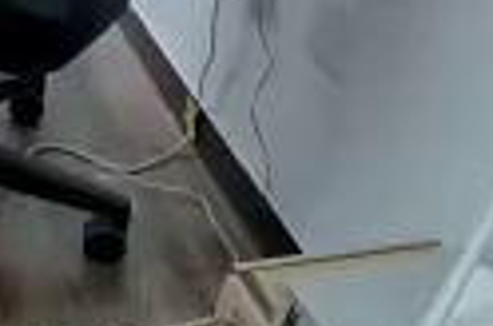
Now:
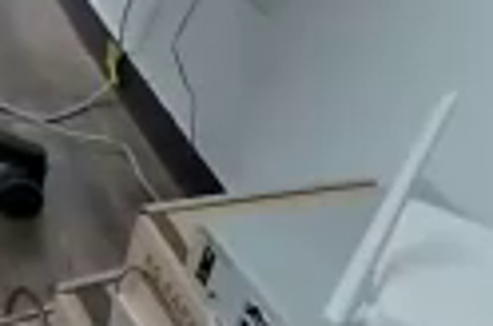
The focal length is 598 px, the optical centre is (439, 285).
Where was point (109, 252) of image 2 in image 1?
[188, 299]
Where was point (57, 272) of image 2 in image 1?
[140, 315]
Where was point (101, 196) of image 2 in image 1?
[178, 244]
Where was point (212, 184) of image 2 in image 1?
[288, 242]
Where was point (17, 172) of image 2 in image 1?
[101, 220]
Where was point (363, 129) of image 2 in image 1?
[429, 194]
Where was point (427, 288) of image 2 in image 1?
out of view
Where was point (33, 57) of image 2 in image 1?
[116, 110]
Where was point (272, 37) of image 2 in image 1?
[344, 104]
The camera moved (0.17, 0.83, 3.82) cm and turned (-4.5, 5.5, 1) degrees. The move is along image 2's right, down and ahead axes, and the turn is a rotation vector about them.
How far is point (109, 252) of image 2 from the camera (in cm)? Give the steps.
Match in image 1: (188, 299)
Lens distortion: too large to triangulate
Depth by eye ≈ 73.4 cm
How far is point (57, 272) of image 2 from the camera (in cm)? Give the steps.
Match in image 1: (140, 315)
Lens distortion: too large to triangulate
Depth by eye ≈ 67.8 cm
